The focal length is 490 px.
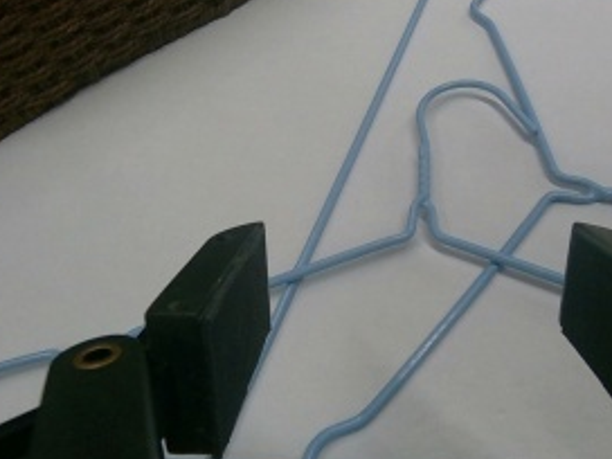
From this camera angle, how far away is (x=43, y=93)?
1.088 feet

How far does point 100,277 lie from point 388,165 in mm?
151

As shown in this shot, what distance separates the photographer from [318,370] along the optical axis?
0.19 m

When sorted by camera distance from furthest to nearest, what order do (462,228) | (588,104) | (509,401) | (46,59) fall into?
(46,59)
(588,104)
(462,228)
(509,401)

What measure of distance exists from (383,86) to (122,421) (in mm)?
252

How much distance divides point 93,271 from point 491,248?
0.19 meters

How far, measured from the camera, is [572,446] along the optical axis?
0.505 ft

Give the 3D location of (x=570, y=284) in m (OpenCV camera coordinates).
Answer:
(0.057, 0.012, 0.098)

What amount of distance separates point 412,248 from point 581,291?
0.408 feet

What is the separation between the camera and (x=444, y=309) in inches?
7.66

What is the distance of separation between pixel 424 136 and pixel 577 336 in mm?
171

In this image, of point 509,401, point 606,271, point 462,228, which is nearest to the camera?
point 606,271

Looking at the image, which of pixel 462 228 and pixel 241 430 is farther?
pixel 462 228

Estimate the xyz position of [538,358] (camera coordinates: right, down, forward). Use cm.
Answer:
(8.7, 4.9, 17.3)

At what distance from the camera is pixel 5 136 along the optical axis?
33.5 cm

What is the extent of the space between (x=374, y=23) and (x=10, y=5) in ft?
0.69

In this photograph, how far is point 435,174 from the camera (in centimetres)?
23.5

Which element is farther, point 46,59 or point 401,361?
point 46,59

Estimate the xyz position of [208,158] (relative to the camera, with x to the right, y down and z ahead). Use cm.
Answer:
(-5.3, -3.9, 28.1)

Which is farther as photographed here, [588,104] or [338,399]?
[588,104]

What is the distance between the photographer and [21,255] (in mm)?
273

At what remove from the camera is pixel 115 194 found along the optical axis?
283mm

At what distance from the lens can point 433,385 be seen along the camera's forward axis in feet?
0.58
